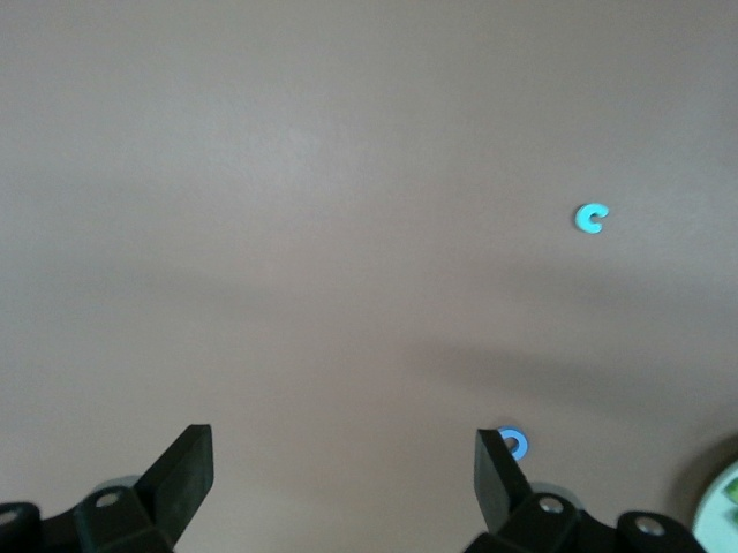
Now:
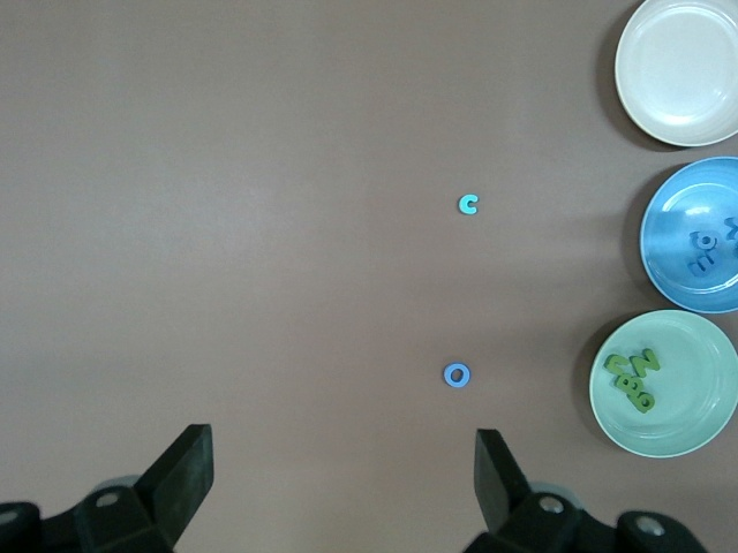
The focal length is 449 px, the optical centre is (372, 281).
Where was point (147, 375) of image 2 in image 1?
[114, 341]
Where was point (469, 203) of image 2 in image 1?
[593, 216]
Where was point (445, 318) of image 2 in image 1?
[513, 367]
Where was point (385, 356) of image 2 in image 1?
[418, 396]
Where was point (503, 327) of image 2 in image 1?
[591, 399]
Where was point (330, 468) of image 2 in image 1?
[314, 511]
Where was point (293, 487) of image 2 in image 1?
[265, 521]
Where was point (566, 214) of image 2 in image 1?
[736, 265]
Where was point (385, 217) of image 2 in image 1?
[465, 209]
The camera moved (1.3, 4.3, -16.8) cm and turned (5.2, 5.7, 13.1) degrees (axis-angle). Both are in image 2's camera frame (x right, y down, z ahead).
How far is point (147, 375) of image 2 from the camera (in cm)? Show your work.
In image 1: (114, 341)
Lens distortion: small
Corrected for the turn = (114, 341) rotated by (-5.2, -5.7, -13.1) degrees = (72, 456)
Parallax in y = 456 - 375 = 81 px
Pixels from centre = 456 - 281 = 175 px
Depth = (focal length * move down - pixels from centre * move ahead) / parallax = (449 * 4.3 - 175 * (-16.8)) / 81 = (1930.7 - (-2940)) / 81 = 4870.7 / 81 = 60.1 cm
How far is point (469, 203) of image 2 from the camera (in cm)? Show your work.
In image 1: (593, 216)
Lens distortion: small
Corrected for the turn = (593, 216) rotated by (-5.2, -5.7, -13.1) degrees = (523, 218)
Parallax in x = 523 - 469 = 54 px
Pixels from centre = 523 - 372 = 151 px
Depth = (focal length * move right - pixels from centre * move ahead) / parallax = (449 * 1.3 - 151 * (-16.8)) / 54 = (583.7 - (-2536.8)) / 54 = 3120.5 / 54 = 57.8 cm
